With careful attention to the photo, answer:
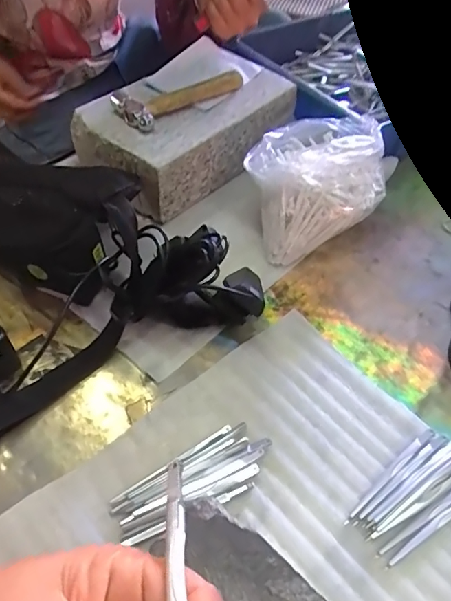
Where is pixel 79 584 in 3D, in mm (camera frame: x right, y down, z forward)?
(-53, 102, 164)

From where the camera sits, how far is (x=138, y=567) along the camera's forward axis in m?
0.172

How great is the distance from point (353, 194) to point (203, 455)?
293 millimetres

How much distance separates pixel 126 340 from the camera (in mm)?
413

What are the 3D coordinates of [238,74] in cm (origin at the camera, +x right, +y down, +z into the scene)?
(1.6, -27.2, 54.9)

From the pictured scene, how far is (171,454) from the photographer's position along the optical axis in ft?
1.146

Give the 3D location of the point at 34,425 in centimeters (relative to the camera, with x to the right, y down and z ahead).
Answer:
(-15.4, 10.0, 36.6)

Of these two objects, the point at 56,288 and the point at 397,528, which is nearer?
the point at 397,528

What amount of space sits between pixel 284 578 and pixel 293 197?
1.082 ft

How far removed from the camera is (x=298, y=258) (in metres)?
0.481

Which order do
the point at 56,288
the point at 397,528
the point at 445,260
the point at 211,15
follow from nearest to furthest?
the point at 397,528 → the point at 56,288 → the point at 445,260 → the point at 211,15

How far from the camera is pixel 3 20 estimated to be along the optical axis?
66.3cm

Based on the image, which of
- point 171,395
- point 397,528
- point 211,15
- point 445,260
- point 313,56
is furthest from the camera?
point 313,56

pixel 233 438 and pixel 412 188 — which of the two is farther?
pixel 412 188

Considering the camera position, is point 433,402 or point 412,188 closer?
point 433,402

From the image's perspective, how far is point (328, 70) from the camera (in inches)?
28.71

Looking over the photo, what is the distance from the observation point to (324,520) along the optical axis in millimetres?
329

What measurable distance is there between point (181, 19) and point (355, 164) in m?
0.417

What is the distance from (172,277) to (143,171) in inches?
5.94

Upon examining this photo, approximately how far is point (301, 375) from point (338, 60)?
1.896 feet

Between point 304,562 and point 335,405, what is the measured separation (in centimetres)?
12.4

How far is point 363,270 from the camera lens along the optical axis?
1.611 feet

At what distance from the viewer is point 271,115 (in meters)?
0.555
